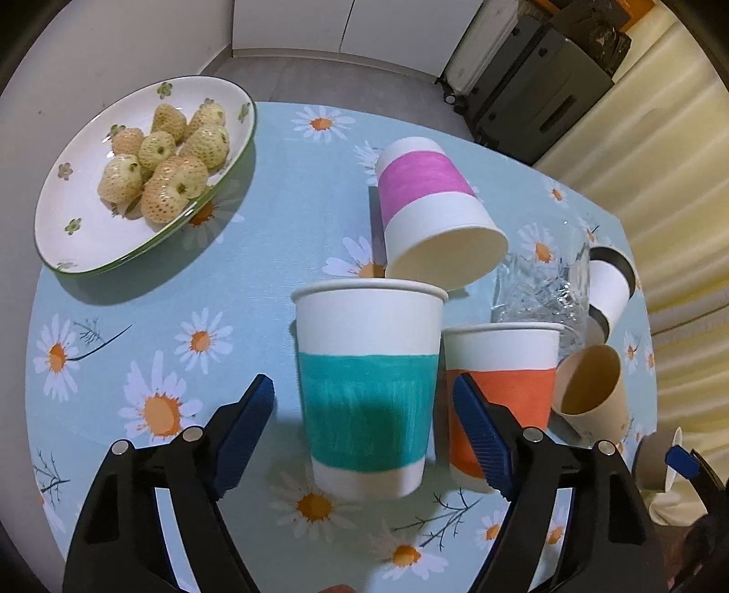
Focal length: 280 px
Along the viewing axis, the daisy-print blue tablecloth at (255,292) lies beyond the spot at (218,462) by 98mm.
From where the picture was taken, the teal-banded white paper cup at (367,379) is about 101mm away.
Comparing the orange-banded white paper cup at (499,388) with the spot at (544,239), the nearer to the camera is the orange-banded white paper cup at (499,388).
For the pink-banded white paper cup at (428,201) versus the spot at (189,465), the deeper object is the pink-banded white paper cup at (428,201).
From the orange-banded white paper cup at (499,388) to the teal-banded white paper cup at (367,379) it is 68mm.
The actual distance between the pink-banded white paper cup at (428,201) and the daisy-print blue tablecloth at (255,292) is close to 111mm.
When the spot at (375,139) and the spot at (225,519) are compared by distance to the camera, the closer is the spot at (225,519).
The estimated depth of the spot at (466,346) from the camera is 134mm.
